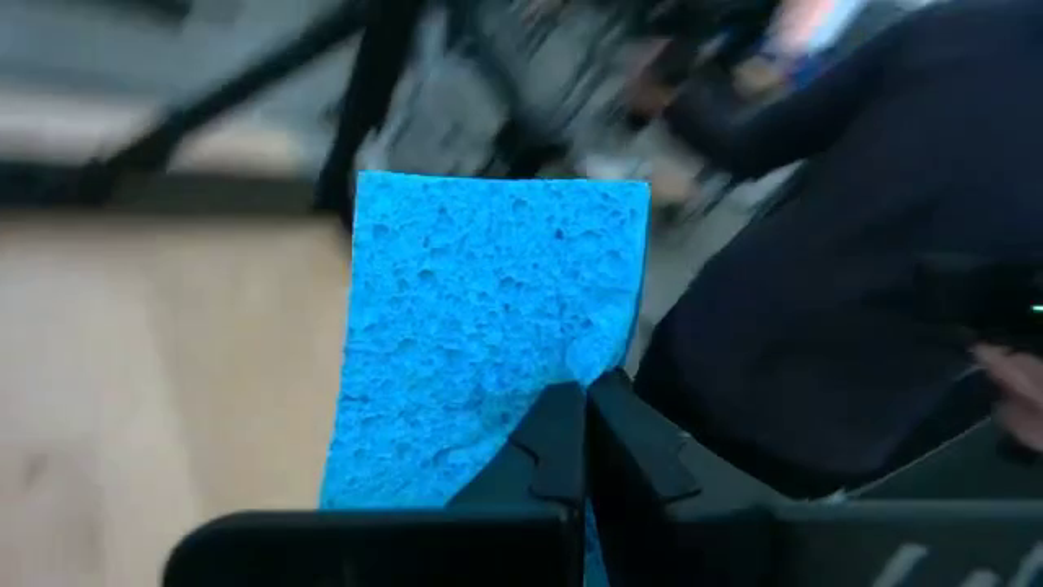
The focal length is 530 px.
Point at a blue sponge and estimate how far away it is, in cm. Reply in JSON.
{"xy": [497, 263], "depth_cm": 10.2}
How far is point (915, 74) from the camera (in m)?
0.45
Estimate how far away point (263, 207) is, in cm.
50.0
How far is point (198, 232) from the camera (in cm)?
44.4
